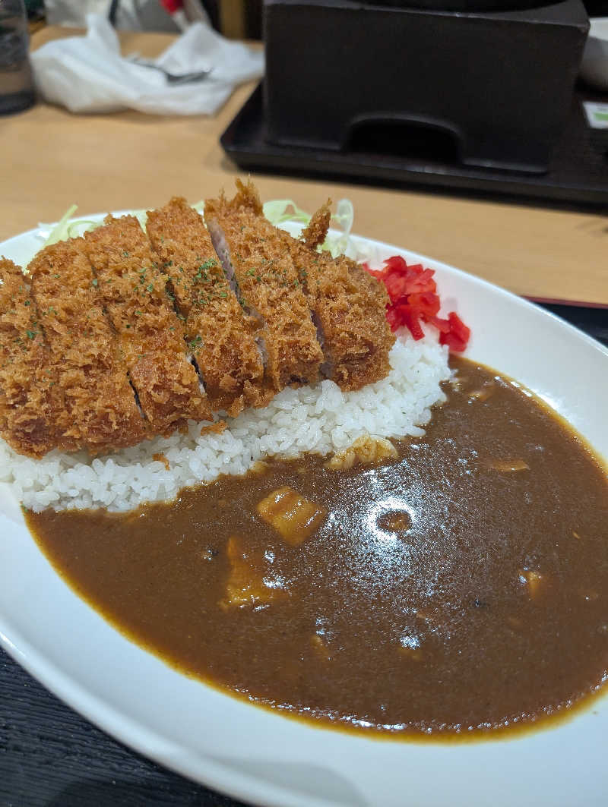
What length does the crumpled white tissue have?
14.5 cm

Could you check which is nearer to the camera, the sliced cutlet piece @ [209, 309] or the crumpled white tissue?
the sliced cutlet piece

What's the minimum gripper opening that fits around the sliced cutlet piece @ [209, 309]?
2.1 cm

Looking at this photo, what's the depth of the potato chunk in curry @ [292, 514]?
32.1 cm

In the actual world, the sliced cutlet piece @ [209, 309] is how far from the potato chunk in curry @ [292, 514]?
8.4 cm

